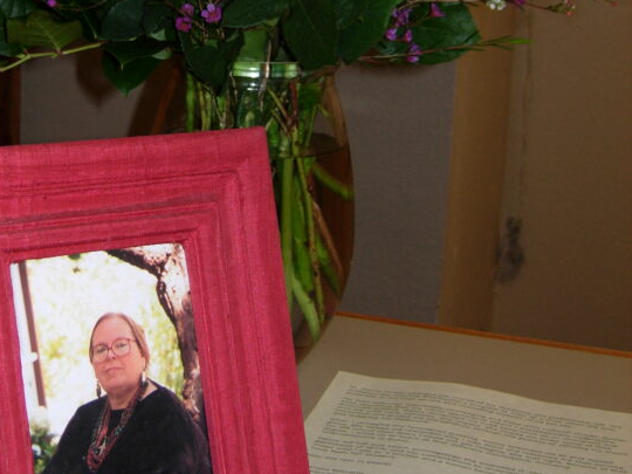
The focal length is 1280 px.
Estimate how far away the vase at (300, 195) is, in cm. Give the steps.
Opposite edges: (188, 75), (319, 335)
True span ≈ 18.2 cm
Span in pixels = √((319 − 188)² + (335 − 75)²) = 291 px
Depth = focal length × true span ÷ span in pixels = 1280 × 18.2 ÷ 291 = 80.1 cm
